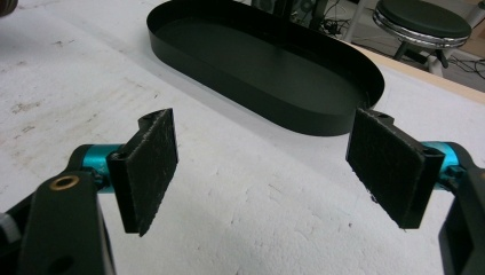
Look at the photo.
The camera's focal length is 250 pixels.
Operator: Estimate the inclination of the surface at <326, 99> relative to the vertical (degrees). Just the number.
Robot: 89
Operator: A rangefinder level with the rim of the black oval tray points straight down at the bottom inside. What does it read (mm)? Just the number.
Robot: 28
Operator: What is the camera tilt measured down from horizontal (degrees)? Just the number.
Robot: 48
